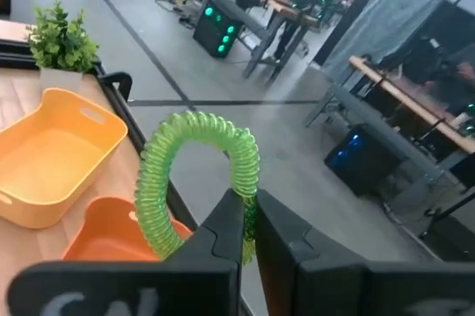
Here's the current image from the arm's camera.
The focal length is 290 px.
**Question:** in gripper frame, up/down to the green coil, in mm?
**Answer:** Up: 29mm.

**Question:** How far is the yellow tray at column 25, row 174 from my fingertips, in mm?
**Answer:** Approx. 407mm.

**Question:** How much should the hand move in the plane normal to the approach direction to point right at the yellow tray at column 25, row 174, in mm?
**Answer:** Left: 282mm, down: 106mm.

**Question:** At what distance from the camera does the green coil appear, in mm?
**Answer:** Approx. 107mm.

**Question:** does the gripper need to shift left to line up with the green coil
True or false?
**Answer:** True.

